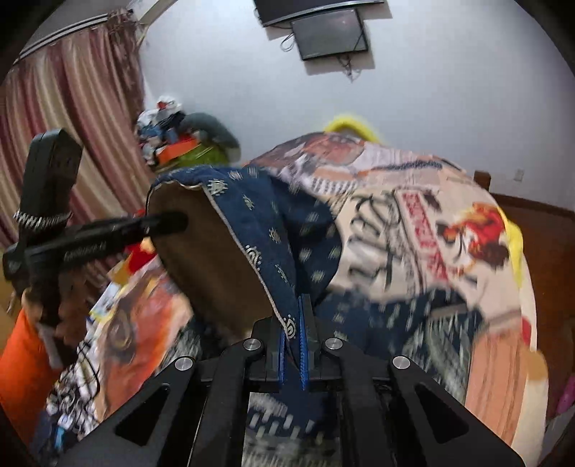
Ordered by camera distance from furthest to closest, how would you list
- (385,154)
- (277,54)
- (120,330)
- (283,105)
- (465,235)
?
(283,105)
(277,54)
(385,154)
(120,330)
(465,235)

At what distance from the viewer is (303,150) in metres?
0.665

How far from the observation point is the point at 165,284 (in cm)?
42.1

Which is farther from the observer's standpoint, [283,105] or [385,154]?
[283,105]

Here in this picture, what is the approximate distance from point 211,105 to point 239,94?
0.288m

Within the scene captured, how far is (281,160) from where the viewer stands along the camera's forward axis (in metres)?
0.676

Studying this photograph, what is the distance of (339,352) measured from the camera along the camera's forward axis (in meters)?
0.073

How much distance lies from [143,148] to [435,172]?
201.2 cm

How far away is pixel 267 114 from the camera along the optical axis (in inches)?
53.34

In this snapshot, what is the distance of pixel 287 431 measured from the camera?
177 millimetres

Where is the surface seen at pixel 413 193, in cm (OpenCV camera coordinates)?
(25.7, -10.2, 40.1)

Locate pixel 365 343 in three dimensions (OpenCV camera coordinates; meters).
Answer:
(0.092, 0.124, 0.239)

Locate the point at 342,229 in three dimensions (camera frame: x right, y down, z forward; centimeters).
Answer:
(8.8, -2.2, 36.5)

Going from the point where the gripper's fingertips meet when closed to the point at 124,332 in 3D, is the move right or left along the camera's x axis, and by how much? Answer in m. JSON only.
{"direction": "left", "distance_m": 0.348}

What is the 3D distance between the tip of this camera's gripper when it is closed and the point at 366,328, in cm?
17.4

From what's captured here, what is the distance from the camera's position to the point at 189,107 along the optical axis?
1.487 m

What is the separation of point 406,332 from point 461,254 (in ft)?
0.578

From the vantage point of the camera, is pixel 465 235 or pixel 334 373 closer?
pixel 334 373

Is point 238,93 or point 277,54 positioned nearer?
point 277,54

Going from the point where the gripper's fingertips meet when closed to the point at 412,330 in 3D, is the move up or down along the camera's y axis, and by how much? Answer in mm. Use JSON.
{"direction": "down", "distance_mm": 72}

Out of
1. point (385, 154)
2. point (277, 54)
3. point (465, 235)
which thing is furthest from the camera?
point (277, 54)

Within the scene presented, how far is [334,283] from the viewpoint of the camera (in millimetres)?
326

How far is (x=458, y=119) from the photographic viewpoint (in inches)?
34.16

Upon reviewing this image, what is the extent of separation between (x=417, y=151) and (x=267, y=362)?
148.4cm

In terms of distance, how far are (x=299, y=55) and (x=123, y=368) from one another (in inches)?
60.53

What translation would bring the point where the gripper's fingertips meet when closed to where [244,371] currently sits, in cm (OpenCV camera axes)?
(-1.6, 0.8, -6.4)

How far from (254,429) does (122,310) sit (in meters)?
0.390
